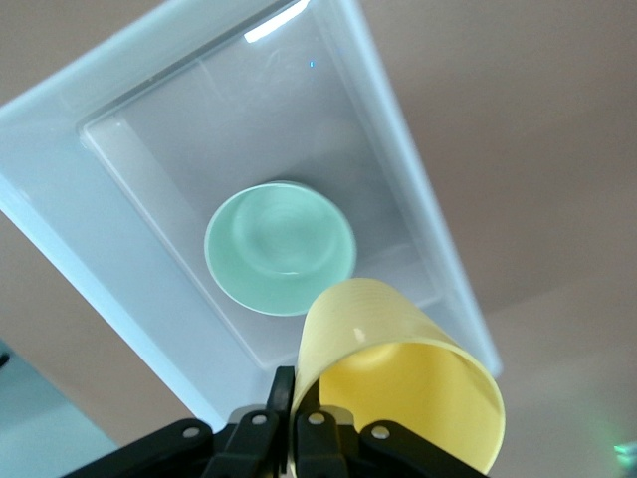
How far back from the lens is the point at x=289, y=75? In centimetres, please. 29.2 centimetres
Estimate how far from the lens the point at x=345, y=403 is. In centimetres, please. 21.4 centimetres
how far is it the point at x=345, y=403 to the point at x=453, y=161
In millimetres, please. 215 millimetres
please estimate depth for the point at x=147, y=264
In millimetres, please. 336 millimetres
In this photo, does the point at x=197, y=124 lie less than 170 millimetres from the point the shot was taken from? no
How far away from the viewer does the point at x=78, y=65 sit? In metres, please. 0.200 metres
